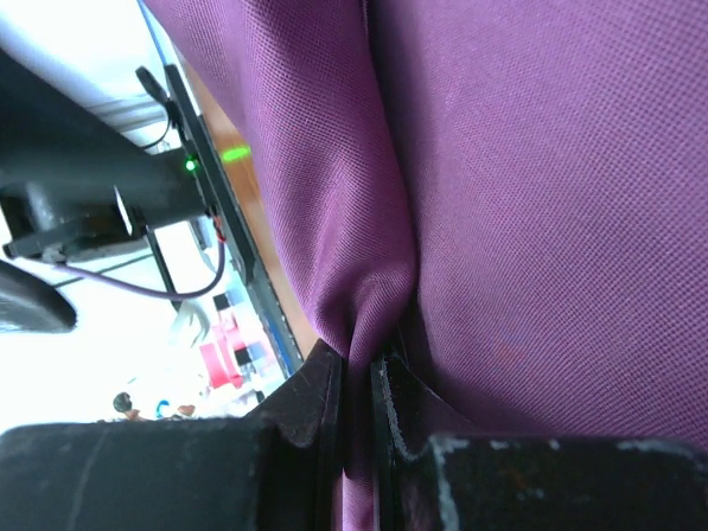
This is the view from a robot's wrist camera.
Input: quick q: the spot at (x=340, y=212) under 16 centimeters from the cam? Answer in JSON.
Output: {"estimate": true}
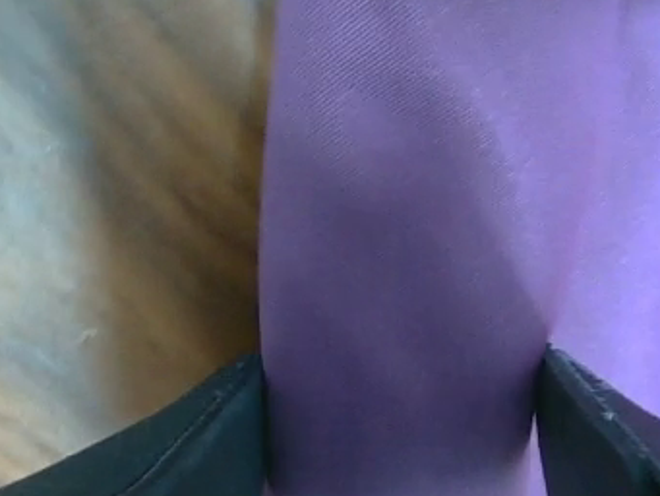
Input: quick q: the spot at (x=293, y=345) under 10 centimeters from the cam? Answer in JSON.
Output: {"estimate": false}
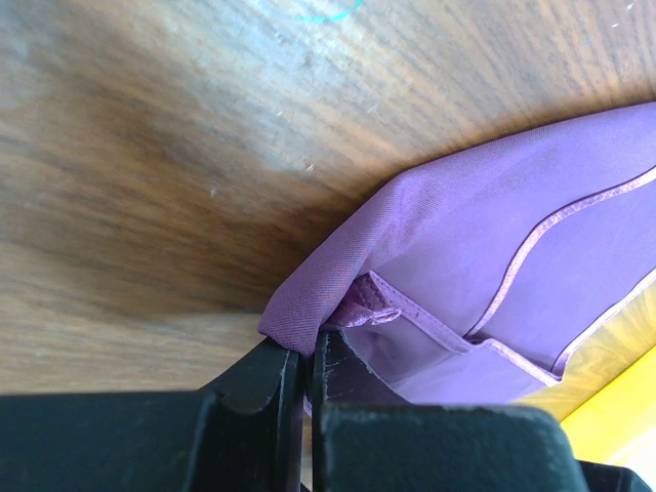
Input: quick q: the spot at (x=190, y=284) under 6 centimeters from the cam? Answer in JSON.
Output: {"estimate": false}
